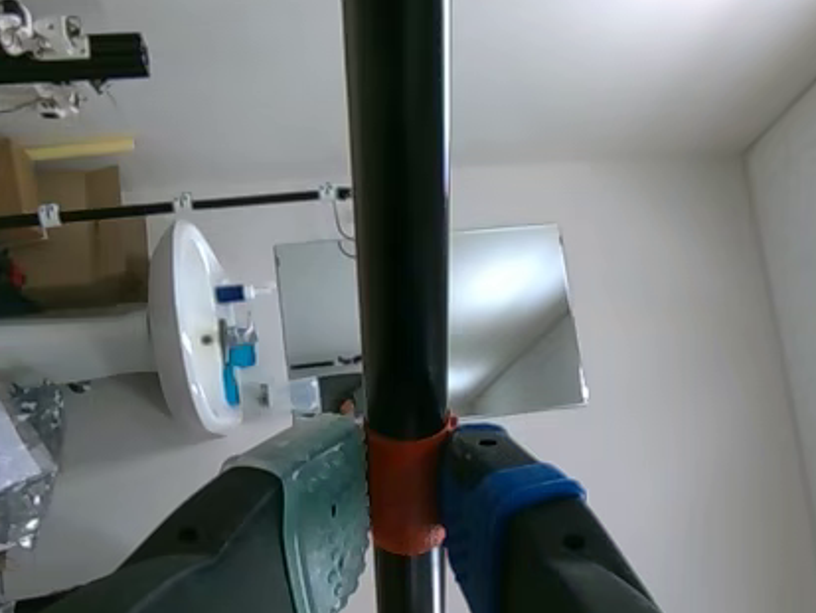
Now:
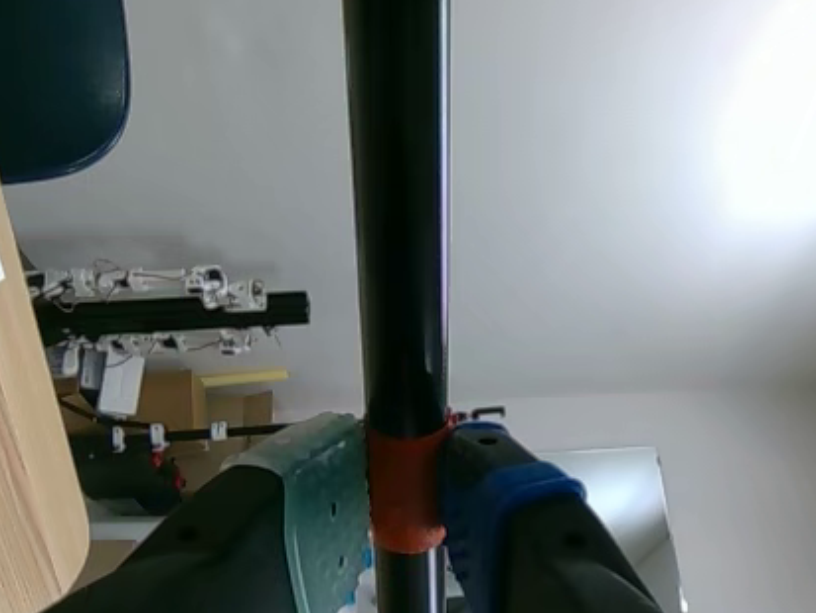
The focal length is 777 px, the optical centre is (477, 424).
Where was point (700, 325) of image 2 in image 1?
[610, 84]
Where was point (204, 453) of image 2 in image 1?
[45, 243]
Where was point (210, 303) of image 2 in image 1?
[12, 47]
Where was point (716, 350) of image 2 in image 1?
[625, 116]
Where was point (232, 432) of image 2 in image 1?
[68, 216]
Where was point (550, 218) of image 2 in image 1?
out of view
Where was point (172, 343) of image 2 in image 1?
out of view
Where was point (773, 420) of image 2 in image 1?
[680, 195]
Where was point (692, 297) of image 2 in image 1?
[604, 50]
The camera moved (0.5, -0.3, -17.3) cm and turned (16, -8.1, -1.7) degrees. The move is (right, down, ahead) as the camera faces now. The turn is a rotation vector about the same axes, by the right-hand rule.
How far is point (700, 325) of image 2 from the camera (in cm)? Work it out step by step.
Match in image 1: (610, 84)
Lens distortion: small
With the camera's turn undone = (610, 84) rotated by (-16, 8.1, 1.7) degrees = (719, 318)
Parallax in x = 719 - 700 = 19 px
Pixels from centre = 719 - 477 = 242 px
Depth = (focal length × move right - pixels from centre × move ahead) / parallax = (777 × 0.5 - 242 × (-17.3)) / 19 = (388.5 - (-4186.6)) / 19 = 4575.1 / 19 = 240.8 cm
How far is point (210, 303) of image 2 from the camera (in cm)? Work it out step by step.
Match in image 1: (12, 47)
Lens distortion: too large to triangulate
Depth by eye ≈ 180.4 cm
